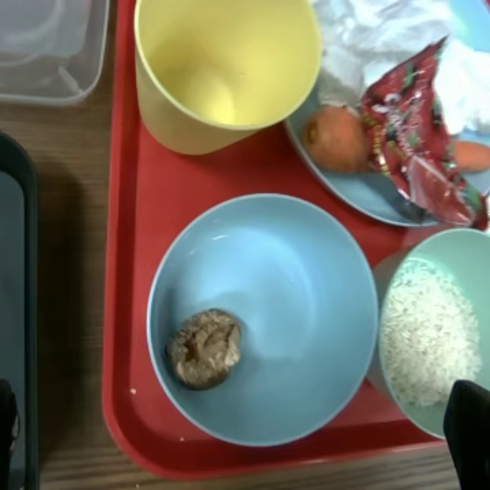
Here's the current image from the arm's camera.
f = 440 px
- Report the depth value at the red tray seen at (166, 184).
- 24.2 cm
- Under 9.3 cm from my fingertips to the large pale blue plate seen at (368, 192)?
- no
- move needed by the fingertips to reach the red shiny wrapper, gripper frame
- right: 8.8 cm, up: 3.5 cm, forward: 16.8 cm
- What's the horizontal offset of the white napkin seen at (377, 31) from the tool tip in this view?
- right: 7.9 cm
- Along the approach vector, what's the offset from the TCP to the white napkin seen at (377, 31)?
- 19.9 cm
